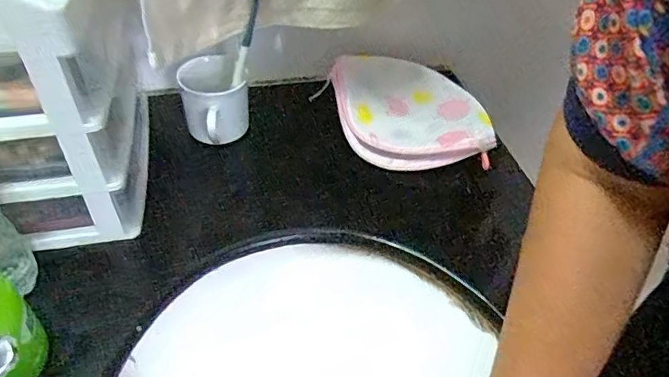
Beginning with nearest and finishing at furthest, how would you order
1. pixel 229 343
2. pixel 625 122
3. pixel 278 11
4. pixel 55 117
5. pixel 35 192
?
pixel 625 122 < pixel 55 117 < pixel 35 192 < pixel 278 11 < pixel 229 343

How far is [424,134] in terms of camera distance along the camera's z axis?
59.1 centimetres

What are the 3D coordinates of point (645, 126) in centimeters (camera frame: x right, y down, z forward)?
(16.5, -3.3, 27.9)

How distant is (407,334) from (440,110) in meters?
0.414

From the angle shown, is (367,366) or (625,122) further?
(367,366)

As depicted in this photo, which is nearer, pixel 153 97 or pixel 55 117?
pixel 55 117

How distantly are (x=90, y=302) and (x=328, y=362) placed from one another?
500 millimetres

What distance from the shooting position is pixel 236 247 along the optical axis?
49.0 centimetres

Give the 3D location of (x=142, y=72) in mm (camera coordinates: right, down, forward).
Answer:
(-243, -147, 628)

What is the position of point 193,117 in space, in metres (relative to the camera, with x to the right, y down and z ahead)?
(-0.162, -0.081, 0.569)

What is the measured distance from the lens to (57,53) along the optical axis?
337 millimetres

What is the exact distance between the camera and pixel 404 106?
62.8cm

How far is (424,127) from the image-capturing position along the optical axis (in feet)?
1.972

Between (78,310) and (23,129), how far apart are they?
0.528 ft

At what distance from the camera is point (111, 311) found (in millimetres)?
429

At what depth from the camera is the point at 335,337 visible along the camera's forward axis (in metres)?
0.851

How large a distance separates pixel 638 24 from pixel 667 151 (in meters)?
0.071

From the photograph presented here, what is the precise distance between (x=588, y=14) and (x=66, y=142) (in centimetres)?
37.6

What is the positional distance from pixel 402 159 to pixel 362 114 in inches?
2.89

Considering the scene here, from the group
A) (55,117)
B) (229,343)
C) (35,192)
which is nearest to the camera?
(55,117)

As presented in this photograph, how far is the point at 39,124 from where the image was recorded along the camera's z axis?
37.3 cm

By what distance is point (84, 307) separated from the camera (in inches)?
16.83

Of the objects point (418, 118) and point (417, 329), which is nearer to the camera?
point (418, 118)
